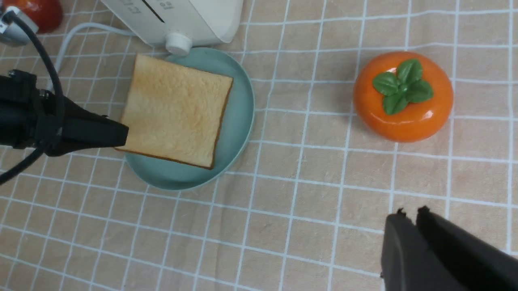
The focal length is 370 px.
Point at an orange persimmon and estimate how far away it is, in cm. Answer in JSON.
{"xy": [405, 113], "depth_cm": 32.9}
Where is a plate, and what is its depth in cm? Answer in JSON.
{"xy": [168, 175], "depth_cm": 46.2}
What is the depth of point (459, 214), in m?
0.34
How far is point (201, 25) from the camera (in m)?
0.43
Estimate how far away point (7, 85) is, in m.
0.29
